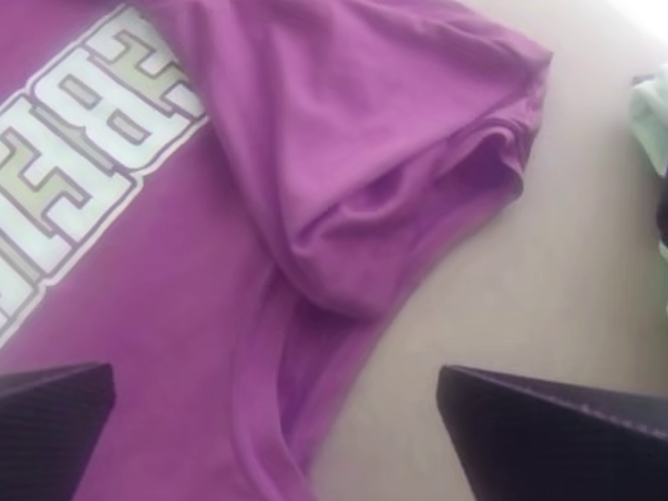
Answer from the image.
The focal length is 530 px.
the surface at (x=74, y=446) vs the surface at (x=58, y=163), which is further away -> the surface at (x=58, y=163)
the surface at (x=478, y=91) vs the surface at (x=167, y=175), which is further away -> the surface at (x=478, y=91)
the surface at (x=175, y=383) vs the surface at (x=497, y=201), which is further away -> the surface at (x=497, y=201)
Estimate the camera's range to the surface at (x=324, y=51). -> 0.237 meters
